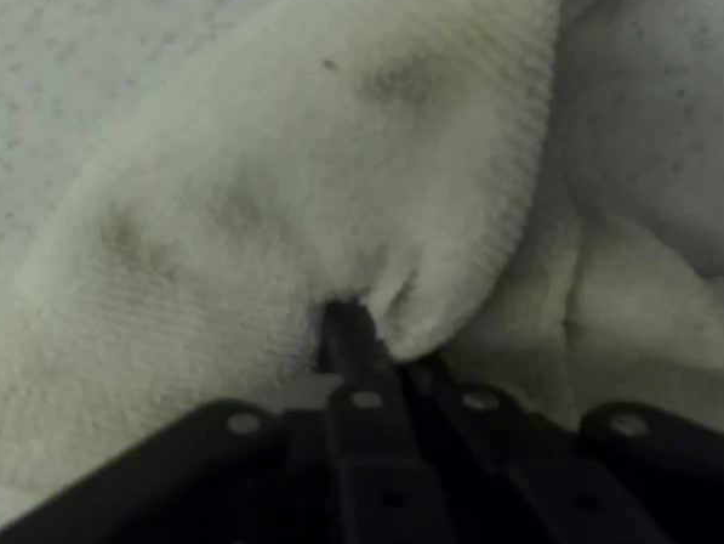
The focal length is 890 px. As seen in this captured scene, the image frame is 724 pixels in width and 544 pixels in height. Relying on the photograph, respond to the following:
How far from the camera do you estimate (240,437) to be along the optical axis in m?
0.12

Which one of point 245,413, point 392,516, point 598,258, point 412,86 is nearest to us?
point 392,516

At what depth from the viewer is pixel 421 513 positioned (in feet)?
0.32

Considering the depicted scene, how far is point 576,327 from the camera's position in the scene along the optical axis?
6.66 inches

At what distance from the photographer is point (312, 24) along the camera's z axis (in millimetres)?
145

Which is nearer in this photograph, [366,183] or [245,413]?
[245,413]

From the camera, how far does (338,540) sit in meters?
0.10

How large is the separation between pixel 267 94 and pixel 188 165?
0.02 meters

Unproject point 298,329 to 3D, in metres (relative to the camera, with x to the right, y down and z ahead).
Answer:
(-0.012, 0.010, 0.161)

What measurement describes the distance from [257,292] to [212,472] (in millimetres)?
53

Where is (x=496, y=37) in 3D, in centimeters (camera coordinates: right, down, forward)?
(2.0, -3.6, 14.3)

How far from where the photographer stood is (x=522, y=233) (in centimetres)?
16.2

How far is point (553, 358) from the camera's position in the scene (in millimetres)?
167

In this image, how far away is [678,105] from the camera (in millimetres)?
174

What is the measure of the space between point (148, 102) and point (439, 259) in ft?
0.19

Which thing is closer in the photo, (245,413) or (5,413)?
(245,413)

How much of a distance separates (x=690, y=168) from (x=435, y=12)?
65 mm

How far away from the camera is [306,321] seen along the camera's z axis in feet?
0.53

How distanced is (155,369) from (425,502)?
0.243 feet

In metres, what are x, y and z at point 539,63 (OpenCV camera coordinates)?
(0.027, -0.033, 0.146)

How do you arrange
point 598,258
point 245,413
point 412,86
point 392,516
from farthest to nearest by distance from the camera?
1. point 598,258
2. point 412,86
3. point 245,413
4. point 392,516

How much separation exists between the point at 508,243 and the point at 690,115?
0.05 meters

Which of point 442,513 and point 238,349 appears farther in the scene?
point 238,349
